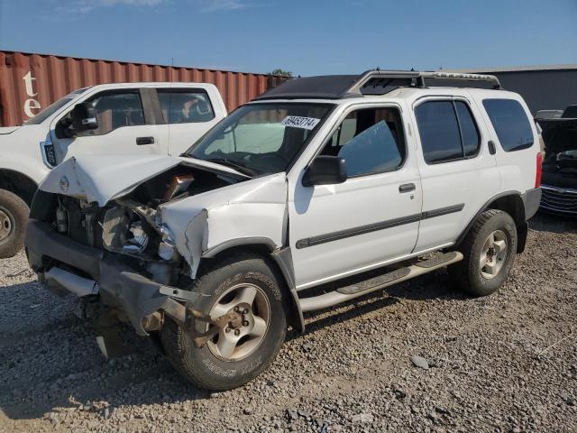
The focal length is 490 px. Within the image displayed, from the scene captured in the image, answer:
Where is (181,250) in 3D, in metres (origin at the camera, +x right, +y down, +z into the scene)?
(-0.62, 0.19, 2.83)

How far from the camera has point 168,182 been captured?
12.0 feet

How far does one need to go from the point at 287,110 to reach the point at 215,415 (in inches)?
92.7

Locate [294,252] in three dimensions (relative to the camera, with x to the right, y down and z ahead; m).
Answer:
(0.04, 0.24, 3.37)

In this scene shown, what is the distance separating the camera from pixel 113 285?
2.89 meters

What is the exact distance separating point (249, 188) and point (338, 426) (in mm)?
1527

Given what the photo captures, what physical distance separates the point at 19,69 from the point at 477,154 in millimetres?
7721

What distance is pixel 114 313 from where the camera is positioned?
3096 millimetres

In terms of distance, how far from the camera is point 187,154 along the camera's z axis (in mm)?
4285

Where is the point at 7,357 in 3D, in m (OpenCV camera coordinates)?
(-2.02, 1.01, 3.54)

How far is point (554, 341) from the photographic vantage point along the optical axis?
3.99 metres

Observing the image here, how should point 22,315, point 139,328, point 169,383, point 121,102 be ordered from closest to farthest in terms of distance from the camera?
1. point 139,328
2. point 169,383
3. point 22,315
4. point 121,102

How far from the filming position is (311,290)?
448cm

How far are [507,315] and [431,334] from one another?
35.6 inches

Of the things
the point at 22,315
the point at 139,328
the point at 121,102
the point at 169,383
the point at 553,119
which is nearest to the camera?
the point at 139,328

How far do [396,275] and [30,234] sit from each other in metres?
2.87

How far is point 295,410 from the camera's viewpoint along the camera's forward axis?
3004 mm

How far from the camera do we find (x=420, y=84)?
4.58m

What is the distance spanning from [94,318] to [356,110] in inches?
94.0

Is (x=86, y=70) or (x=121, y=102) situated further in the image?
(x=86, y=70)

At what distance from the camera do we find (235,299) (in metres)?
3.13

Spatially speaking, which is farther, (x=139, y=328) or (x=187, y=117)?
(x=187, y=117)

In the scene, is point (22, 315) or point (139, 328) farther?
point (22, 315)
